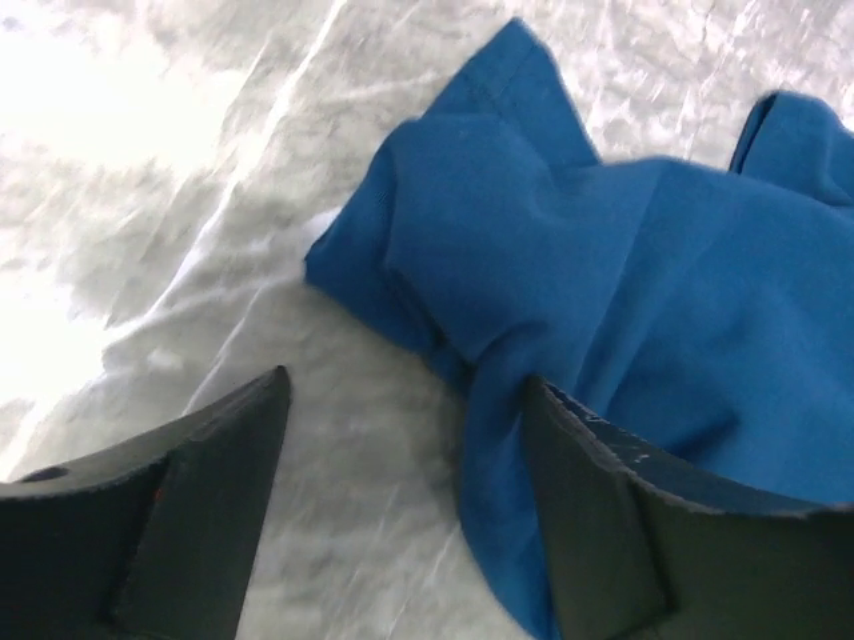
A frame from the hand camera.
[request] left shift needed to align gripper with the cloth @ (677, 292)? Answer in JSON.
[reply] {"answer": false}
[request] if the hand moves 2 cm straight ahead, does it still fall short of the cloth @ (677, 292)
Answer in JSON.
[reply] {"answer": true}
